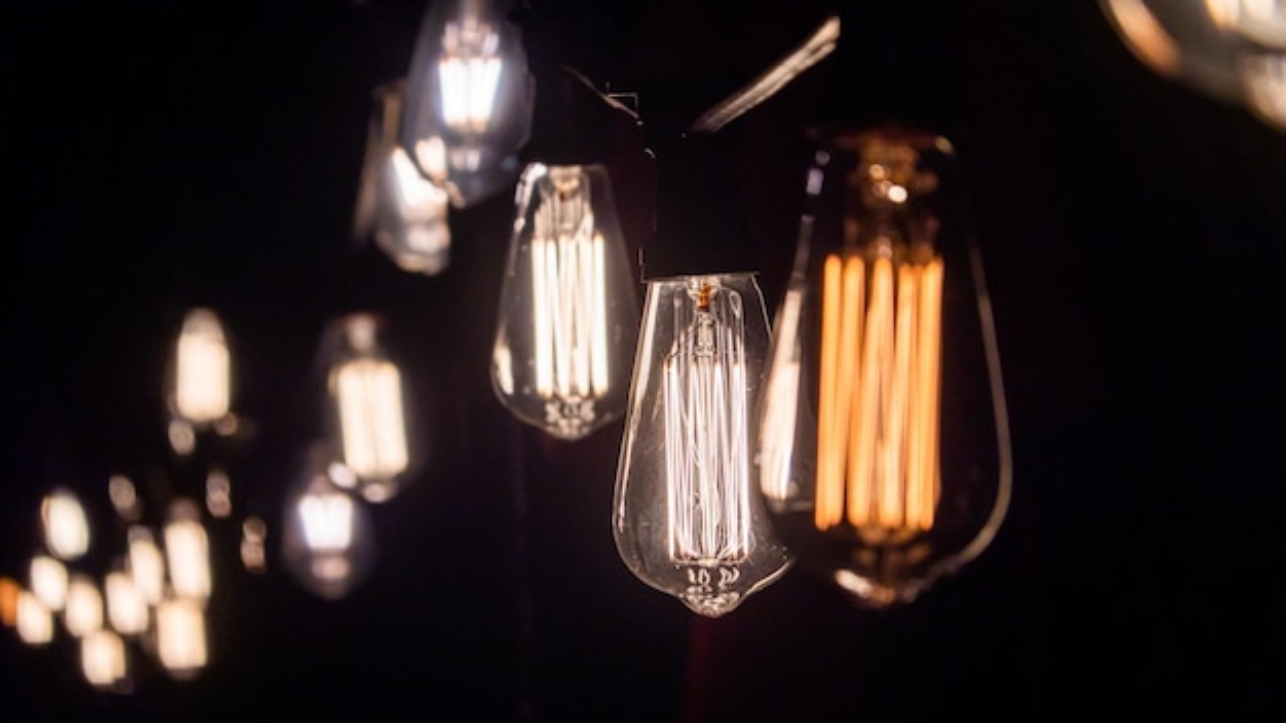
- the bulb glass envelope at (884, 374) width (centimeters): 5.8
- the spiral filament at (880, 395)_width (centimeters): 3.0
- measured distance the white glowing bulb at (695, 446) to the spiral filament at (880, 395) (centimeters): 14.6
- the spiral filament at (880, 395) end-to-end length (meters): 0.074
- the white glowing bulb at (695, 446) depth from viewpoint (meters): 0.765
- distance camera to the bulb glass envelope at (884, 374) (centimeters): 62.5
